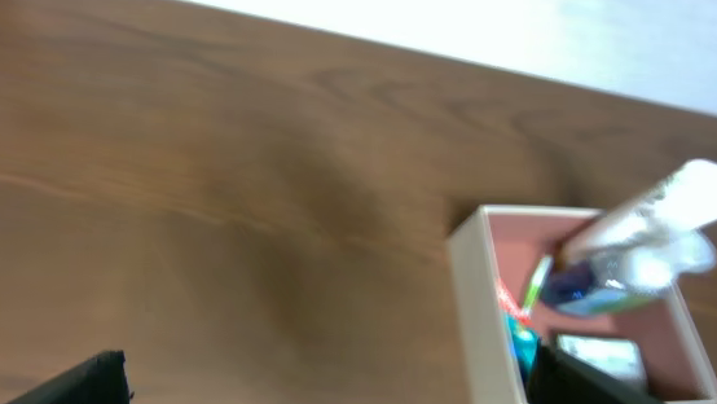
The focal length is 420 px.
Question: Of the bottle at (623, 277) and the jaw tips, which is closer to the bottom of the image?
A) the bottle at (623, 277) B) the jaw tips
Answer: B) the jaw tips

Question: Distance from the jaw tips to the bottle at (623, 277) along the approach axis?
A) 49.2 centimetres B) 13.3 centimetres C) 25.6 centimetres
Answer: C) 25.6 centimetres

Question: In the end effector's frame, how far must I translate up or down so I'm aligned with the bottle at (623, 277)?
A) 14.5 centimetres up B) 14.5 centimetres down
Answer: B) 14.5 centimetres down

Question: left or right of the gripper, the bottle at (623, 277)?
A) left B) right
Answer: B) right

